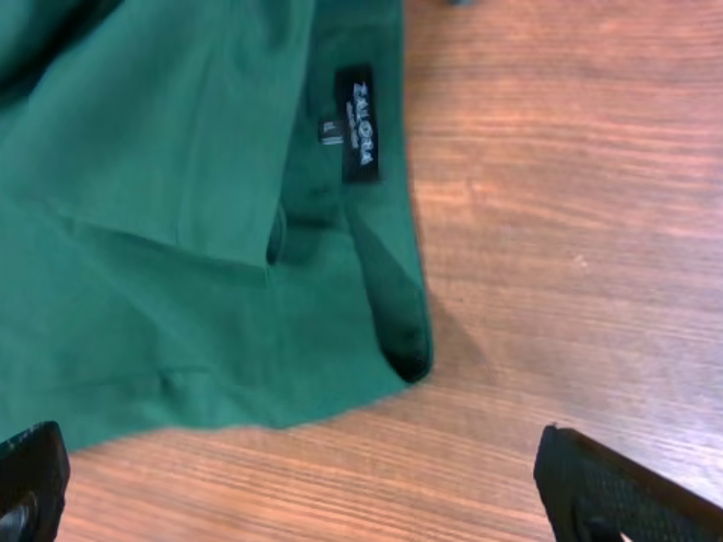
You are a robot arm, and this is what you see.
Estimate the distance from the camera to the surface at <686, 164>. A rough figure will do.
17 cm
Let me check the distance from the surface at <556, 270> to the surface at <643, 122>. A rough figure will do.
5 cm
the depth at the surface at <380, 252>? A rough figure will do.
19 cm
